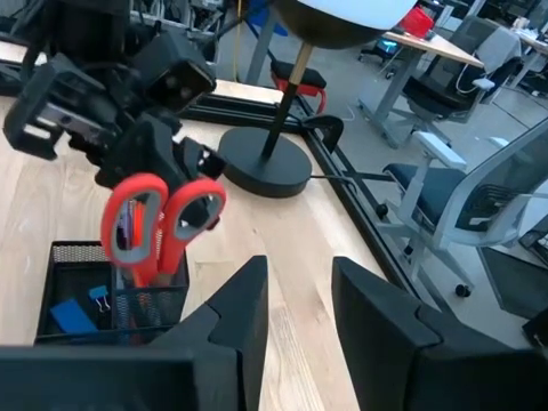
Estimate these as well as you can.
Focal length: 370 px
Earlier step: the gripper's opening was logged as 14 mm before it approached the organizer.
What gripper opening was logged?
14 mm

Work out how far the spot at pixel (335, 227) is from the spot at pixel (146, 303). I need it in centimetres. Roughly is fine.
33 cm

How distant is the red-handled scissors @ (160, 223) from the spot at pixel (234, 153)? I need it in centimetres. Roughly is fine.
31 cm

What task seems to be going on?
Handling scissors at a desk organizer

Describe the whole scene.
A light wooden desk holds a black mesh organizer with red-handled scissors and small blue items, next to a lamp with a round black base. A black robotic gripper is at the scissors, and the jaws of another gripper show at the bottom of the view. Behind the desk is an office area with chairs and other desks on a grey floor.

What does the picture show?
A black robotic gripper is at a pair of red-handled scissors in a black mesh organizer on a wooden desk.

